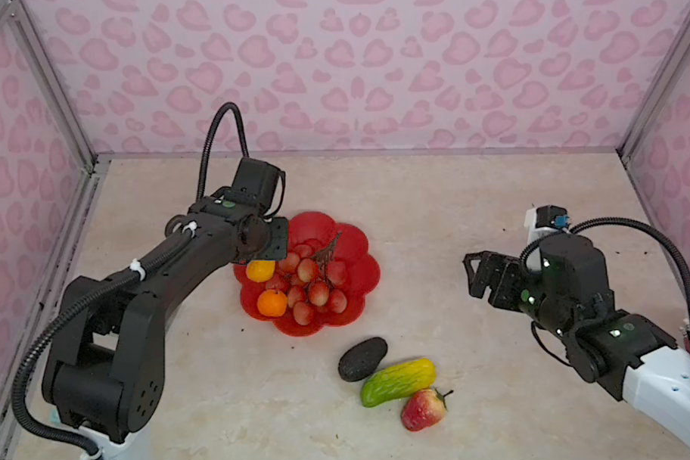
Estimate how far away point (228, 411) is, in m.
0.882
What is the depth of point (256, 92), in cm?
115.1
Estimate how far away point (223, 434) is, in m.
0.857
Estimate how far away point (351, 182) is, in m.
1.192
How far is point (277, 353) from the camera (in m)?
0.939
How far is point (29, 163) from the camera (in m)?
1.068
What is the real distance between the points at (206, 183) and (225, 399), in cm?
36.1
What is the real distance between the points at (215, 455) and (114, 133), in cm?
71.2
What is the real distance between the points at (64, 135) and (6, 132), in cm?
19.3
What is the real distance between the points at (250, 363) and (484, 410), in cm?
38.0
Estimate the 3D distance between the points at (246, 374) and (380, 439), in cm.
23.7
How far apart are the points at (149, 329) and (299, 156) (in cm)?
78.1
